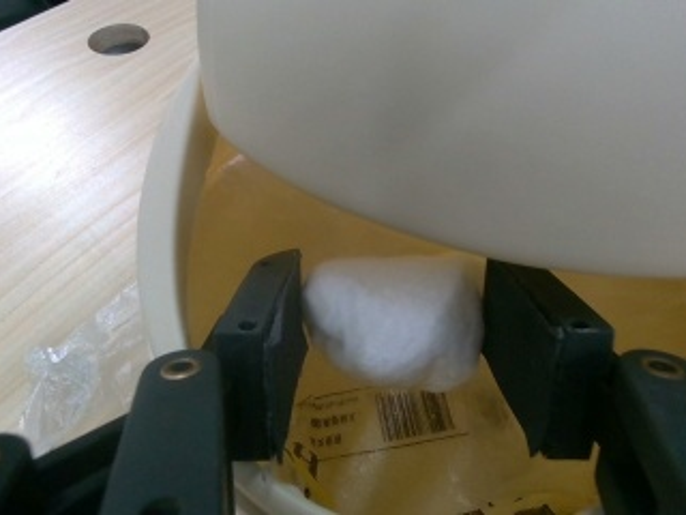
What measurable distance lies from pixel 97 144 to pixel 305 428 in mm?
244

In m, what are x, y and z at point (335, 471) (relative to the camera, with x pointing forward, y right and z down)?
(0.207, -0.003, 0.095)

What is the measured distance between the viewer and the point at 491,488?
203 millimetres

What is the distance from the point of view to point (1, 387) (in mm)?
221

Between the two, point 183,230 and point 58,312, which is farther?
point 58,312

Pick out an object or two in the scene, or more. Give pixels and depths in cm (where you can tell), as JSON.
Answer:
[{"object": "lid", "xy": [494, 119]}, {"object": "barcode label", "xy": [382, 417], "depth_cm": 22.1}, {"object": "white cotton wad", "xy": [393, 327]}]

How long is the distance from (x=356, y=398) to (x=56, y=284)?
17.5 cm

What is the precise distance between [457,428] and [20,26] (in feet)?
1.559

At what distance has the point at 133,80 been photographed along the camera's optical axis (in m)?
0.368

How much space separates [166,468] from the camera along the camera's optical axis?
51 mm

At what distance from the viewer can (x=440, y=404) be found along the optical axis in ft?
0.744

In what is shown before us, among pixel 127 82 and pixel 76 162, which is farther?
pixel 127 82

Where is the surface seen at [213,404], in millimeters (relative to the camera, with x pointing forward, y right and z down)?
(61, -17, 19)

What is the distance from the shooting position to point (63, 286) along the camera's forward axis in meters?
0.255

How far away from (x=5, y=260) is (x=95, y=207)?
0.057 m

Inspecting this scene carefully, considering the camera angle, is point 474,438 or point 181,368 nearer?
point 181,368

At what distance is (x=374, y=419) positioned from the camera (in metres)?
0.221

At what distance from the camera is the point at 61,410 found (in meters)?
0.214
